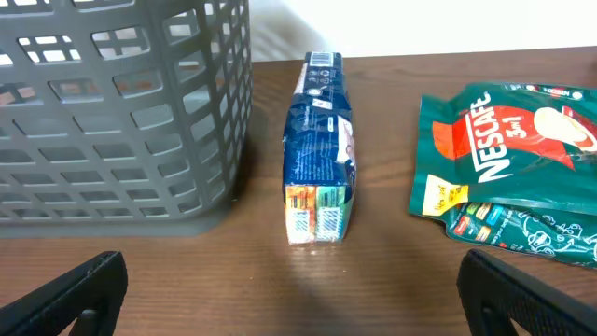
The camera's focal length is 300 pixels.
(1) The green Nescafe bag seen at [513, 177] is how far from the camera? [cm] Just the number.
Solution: 24.1
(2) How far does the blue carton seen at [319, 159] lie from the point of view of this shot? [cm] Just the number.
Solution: 25.0
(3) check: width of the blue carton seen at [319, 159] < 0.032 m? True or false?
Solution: false
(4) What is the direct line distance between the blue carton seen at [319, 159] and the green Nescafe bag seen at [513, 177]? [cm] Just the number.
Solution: 15.7
